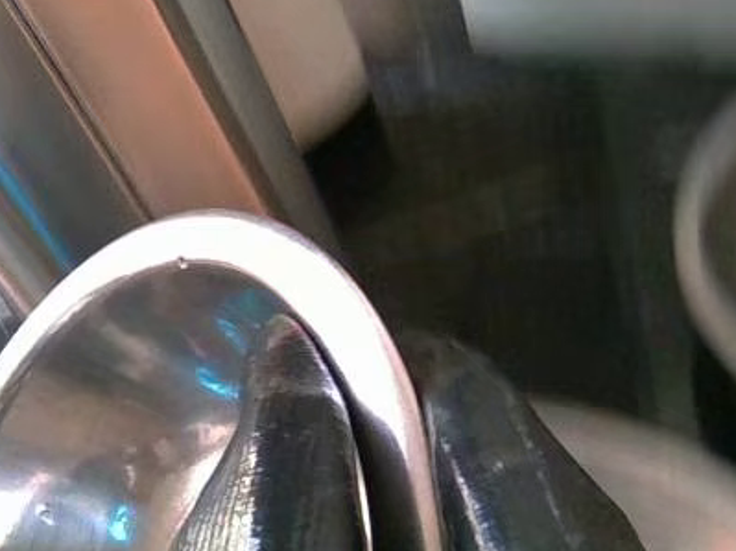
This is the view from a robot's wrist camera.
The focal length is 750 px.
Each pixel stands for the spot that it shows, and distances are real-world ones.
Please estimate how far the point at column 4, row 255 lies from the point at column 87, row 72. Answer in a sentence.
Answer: In the real scene, the point at column 4, row 255 and the point at column 87, row 72 are separated by 6.5 centimetres, point to point.
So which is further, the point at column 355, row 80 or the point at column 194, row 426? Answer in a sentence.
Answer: Checking the point at column 355, row 80 against the point at column 194, row 426, the farther from the camera turns out to be the point at column 355, row 80.
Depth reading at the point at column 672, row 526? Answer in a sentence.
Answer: The depth of the point at column 672, row 526 is 16.1 centimetres.
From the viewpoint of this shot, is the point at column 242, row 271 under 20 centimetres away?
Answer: yes
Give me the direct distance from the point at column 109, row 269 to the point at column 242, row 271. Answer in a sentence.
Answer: Taking depth into account, the point at column 109, row 269 and the point at column 242, row 271 are 3.7 centimetres apart.
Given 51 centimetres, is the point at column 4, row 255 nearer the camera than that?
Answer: yes
